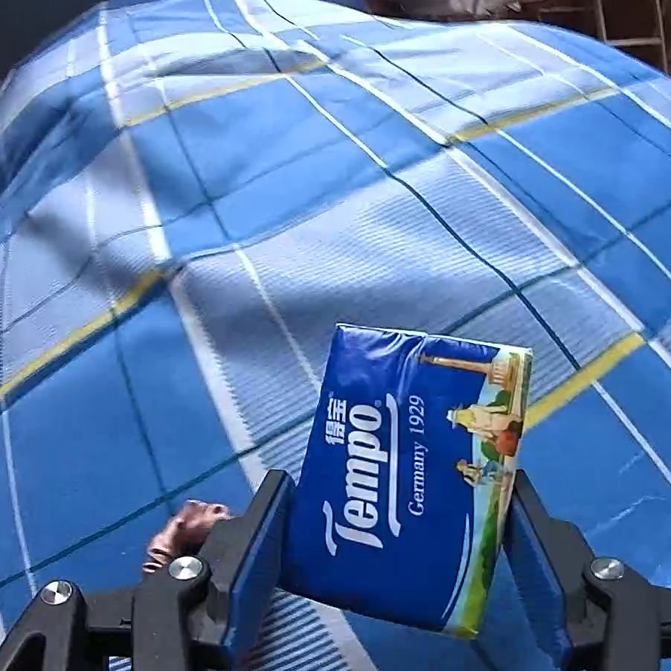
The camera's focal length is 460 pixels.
Input: Hey, how wide's the blue Tempo tissue pack in centimeters? Just the number.
Output: 4.9
Input: So how far away from us is the blue plaid cloth in this picture in centimeters? Just the number.
Output: 23.1
Input: Of the blue Tempo tissue pack and the scrunchie, which one is farther from the camera?
Output: scrunchie
Input: In three-dimensional space, how far apart are the blue plaid cloth at (x=331, y=210) and the scrunchie at (x=186, y=530) in centimeters? Just the number.
Output: 17.0
